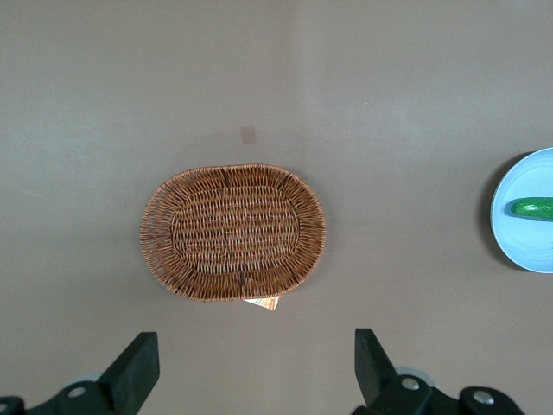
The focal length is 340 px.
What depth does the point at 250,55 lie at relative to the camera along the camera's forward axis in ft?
1.779

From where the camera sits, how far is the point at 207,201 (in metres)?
0.566

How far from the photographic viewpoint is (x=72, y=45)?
53.4 cm

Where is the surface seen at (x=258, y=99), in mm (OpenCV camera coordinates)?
(-33, -185, 554)

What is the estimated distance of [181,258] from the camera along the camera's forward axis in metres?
0.572

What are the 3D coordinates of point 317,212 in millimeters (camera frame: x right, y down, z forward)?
(63, 0, 546)

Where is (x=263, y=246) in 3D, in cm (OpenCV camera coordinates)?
(-2.7, 6.0, 57.6)

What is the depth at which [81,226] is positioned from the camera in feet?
1.870

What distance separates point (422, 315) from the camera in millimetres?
609

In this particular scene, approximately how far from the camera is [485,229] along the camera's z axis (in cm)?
59.5

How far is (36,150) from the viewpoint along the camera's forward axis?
55.2 cm

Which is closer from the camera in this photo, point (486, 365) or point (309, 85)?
point (309, 85)

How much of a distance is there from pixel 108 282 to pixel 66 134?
0.259 meters

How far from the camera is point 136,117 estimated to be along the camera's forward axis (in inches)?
21.71

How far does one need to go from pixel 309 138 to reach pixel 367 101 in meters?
0.114

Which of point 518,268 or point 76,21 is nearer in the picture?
point 76,21

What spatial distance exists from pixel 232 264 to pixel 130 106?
31.2cm

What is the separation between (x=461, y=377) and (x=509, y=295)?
181 mm

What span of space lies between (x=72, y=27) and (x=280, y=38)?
0.332 meters

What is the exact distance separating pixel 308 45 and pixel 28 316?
669 millimetres
